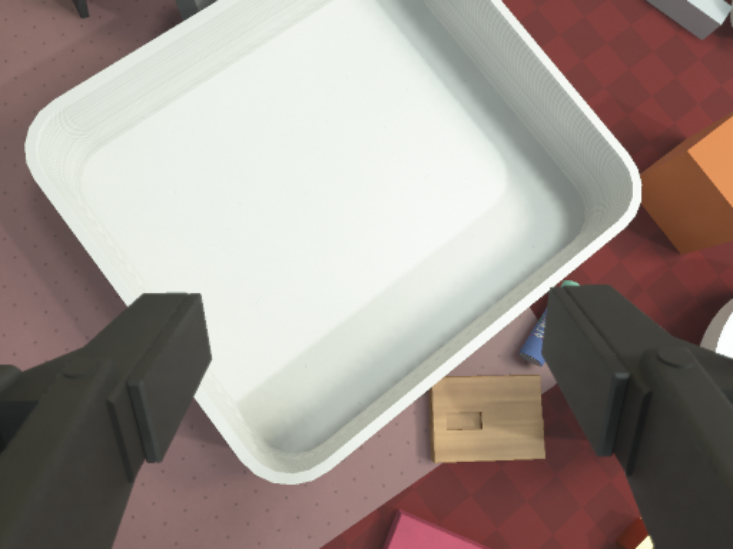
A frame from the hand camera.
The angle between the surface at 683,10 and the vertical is 0°.
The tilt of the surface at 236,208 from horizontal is 0°.
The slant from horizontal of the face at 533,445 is 0°.
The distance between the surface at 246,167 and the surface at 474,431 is 19 cm.
